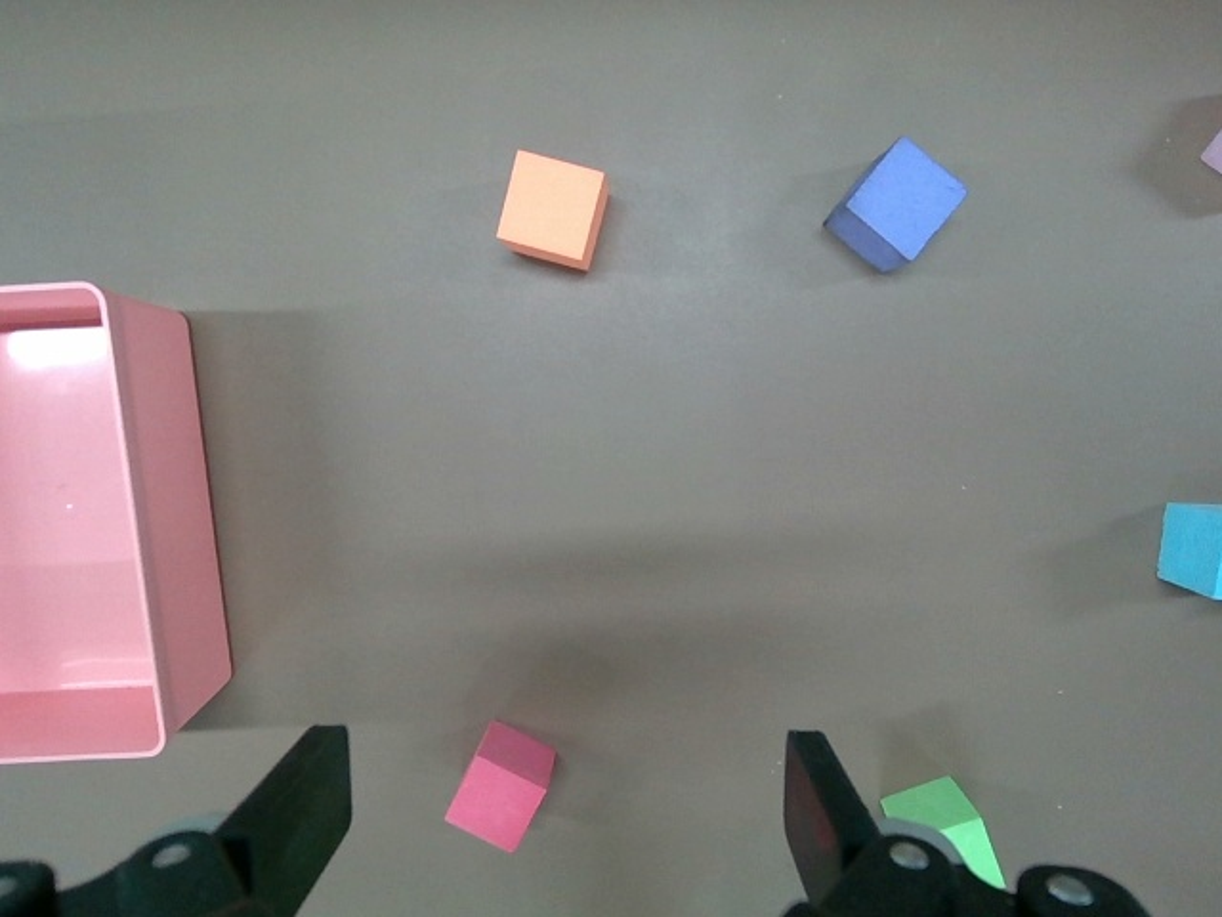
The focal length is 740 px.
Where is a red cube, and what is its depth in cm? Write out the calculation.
Position in the image: (501, 788)
Edge pixels: (467, 768), (540, 804)
Apparent size = sqrt((540 - 467)^2 + (804 - 768)^2) = 81 px
Real size ≈ 6.0 cm
Distance from the camera = focal length * real size / apparent size = 740 * 6.0 / 81 = 54.8 cm
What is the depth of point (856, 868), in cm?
10.3
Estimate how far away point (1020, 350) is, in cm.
55.6
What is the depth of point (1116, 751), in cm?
59.1
